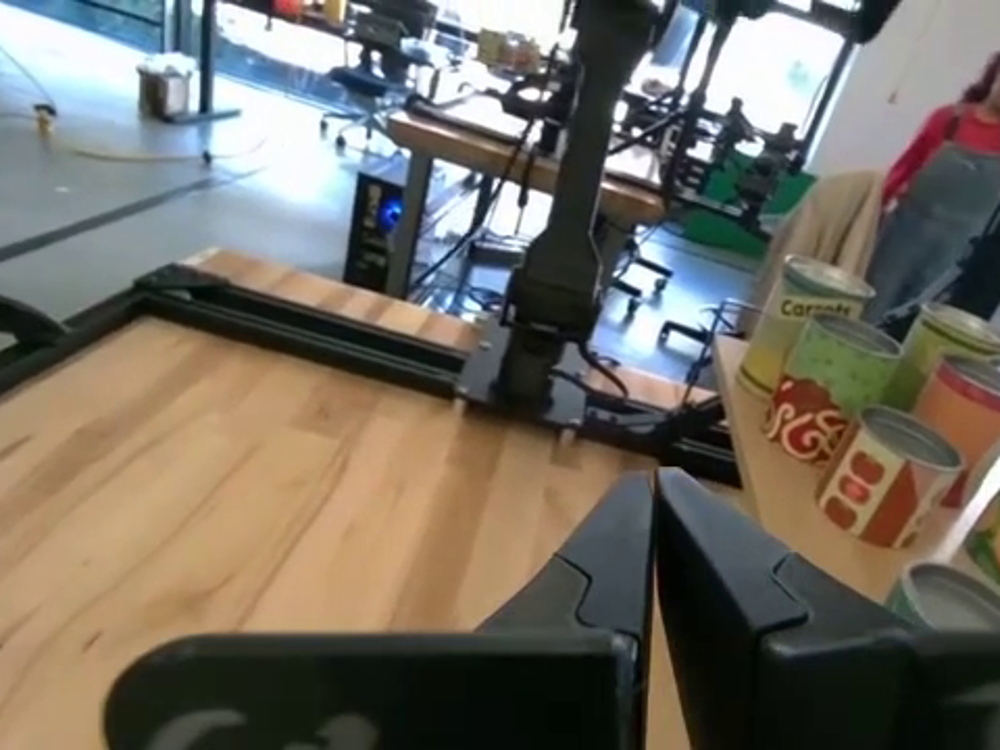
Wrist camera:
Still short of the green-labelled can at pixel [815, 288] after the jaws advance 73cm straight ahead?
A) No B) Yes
A
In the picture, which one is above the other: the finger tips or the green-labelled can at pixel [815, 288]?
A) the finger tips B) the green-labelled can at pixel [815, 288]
B
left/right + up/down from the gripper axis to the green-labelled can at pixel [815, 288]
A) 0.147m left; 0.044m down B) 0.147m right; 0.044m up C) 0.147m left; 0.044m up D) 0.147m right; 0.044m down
D
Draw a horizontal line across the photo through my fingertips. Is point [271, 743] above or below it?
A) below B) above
A
